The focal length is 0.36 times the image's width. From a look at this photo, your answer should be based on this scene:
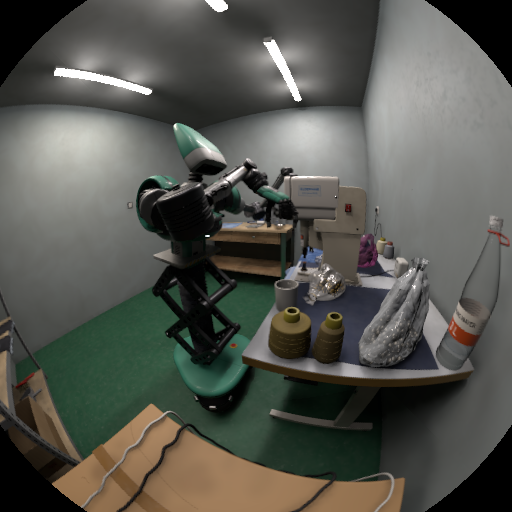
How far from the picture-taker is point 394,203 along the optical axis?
114.2cm

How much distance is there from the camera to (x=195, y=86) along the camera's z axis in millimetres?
1401

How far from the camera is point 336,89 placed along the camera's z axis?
142.4cm

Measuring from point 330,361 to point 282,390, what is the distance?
87.8cm

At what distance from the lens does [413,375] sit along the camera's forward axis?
0.265m

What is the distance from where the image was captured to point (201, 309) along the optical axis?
706 millimetres

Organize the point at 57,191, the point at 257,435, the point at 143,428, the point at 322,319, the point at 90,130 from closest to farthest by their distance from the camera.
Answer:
1. the point at 143,428
2. the point at 322,319
3. the point at 257,435
4. the point at 57,191
5. the point at 90,130

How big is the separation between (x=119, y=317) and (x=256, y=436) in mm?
1914

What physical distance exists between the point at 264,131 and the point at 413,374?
303.5 cm

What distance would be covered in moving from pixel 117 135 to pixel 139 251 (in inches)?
65.48

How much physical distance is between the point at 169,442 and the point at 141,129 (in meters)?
3.135

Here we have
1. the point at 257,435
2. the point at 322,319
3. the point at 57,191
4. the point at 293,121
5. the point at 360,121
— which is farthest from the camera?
the point at 293,121

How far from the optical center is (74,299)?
52.73 inches

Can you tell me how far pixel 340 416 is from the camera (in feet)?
1.948

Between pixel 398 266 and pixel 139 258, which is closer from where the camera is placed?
pixel 398 266

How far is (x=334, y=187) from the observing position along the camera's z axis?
69.1 centimetres

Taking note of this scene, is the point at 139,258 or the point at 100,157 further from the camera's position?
the point at 139,258

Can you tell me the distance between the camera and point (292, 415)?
2.453ft

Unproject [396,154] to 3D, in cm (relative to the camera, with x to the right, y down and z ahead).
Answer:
(106.1, -76.7, 96.0)

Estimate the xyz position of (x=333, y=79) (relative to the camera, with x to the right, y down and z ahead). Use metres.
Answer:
(0.852, -1.940, 1.234)

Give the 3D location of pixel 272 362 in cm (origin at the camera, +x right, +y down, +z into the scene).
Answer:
(4.1, 26.2, 40.1)

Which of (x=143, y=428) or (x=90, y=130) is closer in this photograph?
(x=143, y=428)

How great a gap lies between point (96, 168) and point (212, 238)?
73.46 inches
